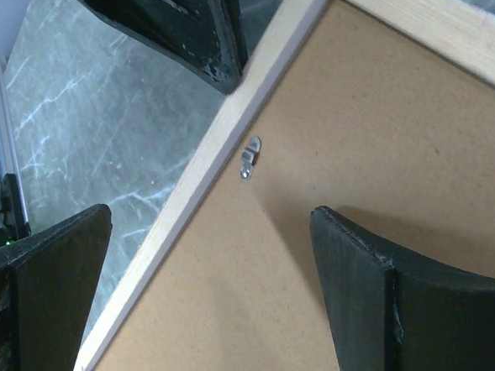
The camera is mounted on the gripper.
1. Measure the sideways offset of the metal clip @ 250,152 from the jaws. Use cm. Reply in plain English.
The side-to-side move that centers the gripper on the metal clip @ 250,152 is 1.9 cm to the right.
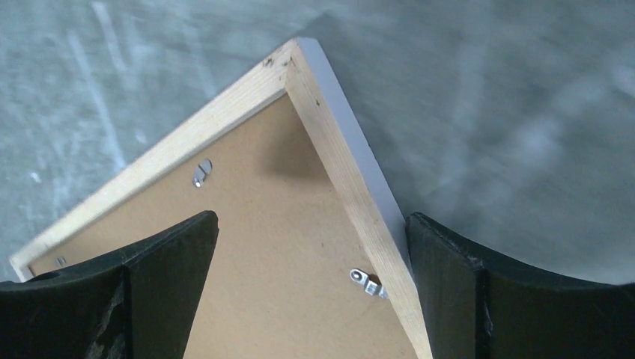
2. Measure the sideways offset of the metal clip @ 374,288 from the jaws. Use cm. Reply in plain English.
The side-to-side move that centers the gripper on the metal clip @ 374,288 is 3.1 cm to the right.
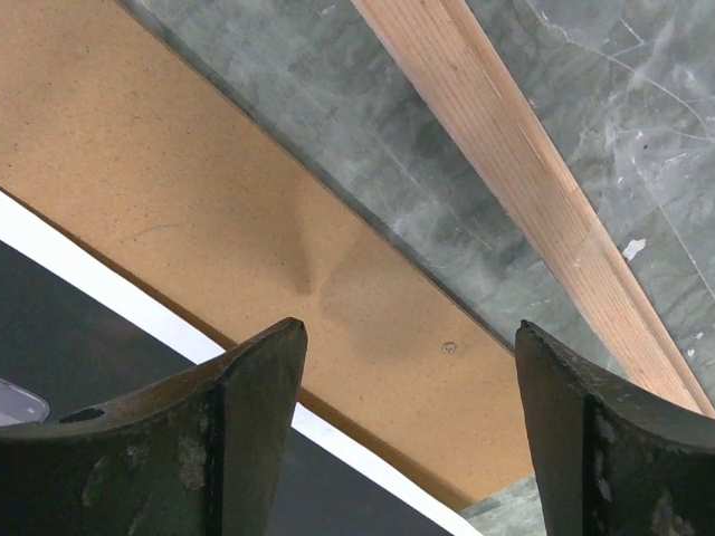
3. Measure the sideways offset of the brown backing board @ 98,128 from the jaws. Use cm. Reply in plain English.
The side-to-side move that centers the gripper on the brown backing board @ 98,128 is 8.3 cm to the left.
